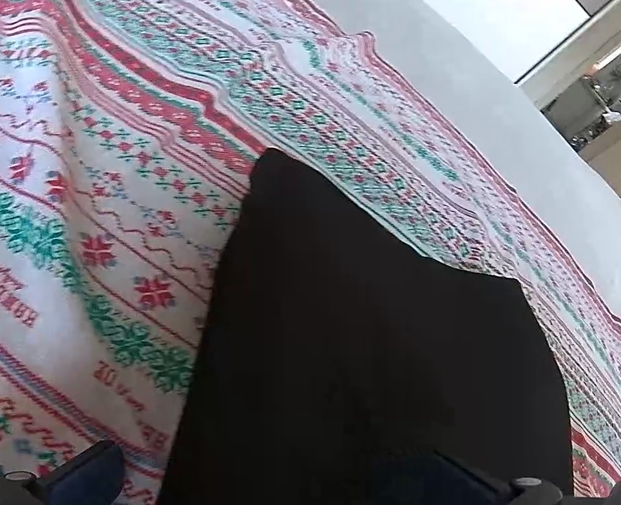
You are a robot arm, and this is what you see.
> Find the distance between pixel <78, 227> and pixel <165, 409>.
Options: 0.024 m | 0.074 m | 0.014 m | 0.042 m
0.074 m
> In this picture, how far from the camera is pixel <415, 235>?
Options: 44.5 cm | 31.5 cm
31.5 cm
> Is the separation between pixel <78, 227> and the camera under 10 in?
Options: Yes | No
Yes
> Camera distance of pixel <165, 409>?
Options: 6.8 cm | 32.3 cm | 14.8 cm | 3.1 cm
14.8 cm
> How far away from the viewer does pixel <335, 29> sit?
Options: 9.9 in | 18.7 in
18.7 in
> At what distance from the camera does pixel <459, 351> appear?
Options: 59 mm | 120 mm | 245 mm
245 mm
